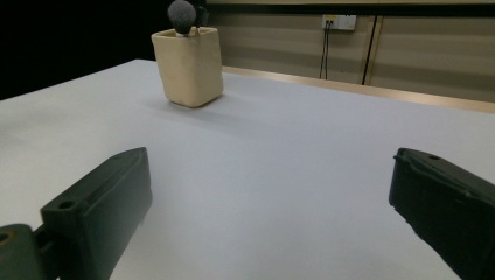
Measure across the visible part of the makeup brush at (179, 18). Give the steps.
Actual size ~ 3.2 cm
Opposite edges: (169, 18), (195, 18)
Size in the image = 195 - 169 = 26 px
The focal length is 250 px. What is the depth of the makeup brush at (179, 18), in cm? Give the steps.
Distance = focal length * actual size / size in the image = 250 * 3.2 / 26 = 30.8 cm
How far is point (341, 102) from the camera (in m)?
0.40
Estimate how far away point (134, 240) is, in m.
0.20
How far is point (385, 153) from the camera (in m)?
0.28
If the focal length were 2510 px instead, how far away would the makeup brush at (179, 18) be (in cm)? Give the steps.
Distance = focal length * actual size / size in the image = 2510 * 3.2 / 26 = 308.9 cm
